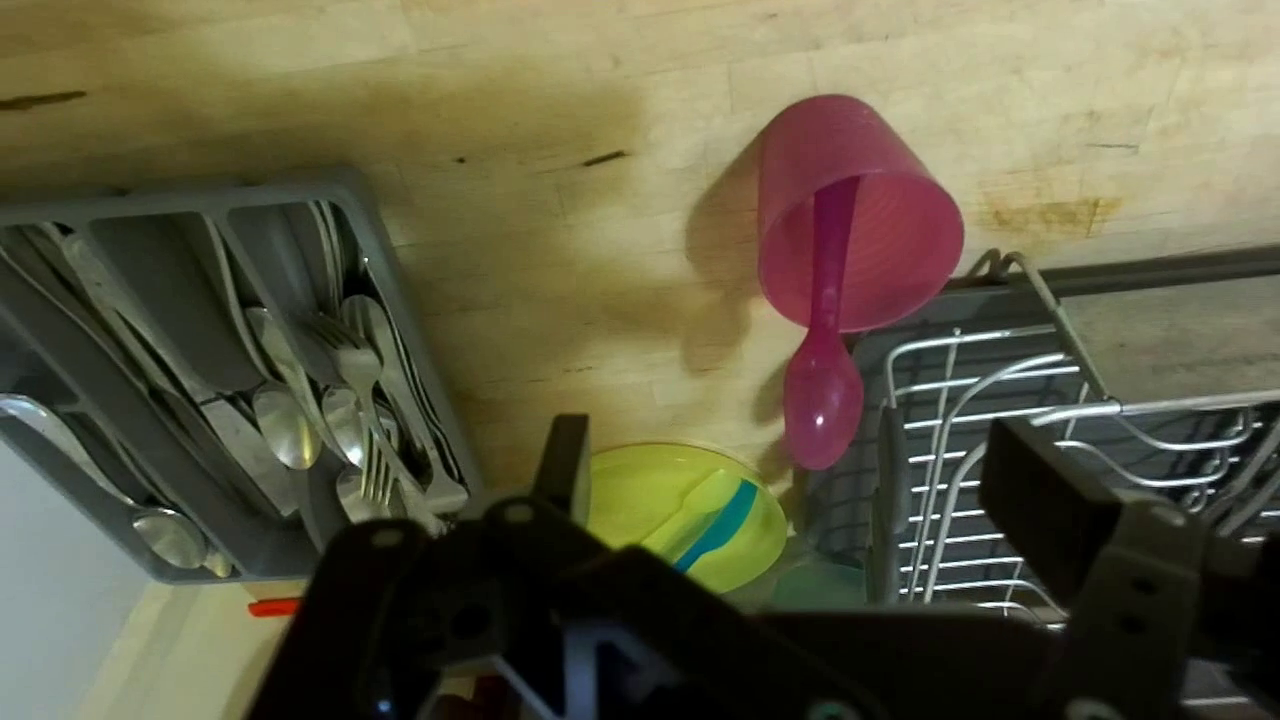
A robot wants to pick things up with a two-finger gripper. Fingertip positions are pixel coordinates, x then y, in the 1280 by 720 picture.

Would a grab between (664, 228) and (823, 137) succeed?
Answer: No

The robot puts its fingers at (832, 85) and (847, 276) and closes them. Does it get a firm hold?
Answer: No

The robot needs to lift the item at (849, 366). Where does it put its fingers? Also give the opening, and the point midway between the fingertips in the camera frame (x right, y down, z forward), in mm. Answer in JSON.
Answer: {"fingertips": [[740, 277], [965, 252]], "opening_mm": 85, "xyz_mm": [80, -38, 282]}

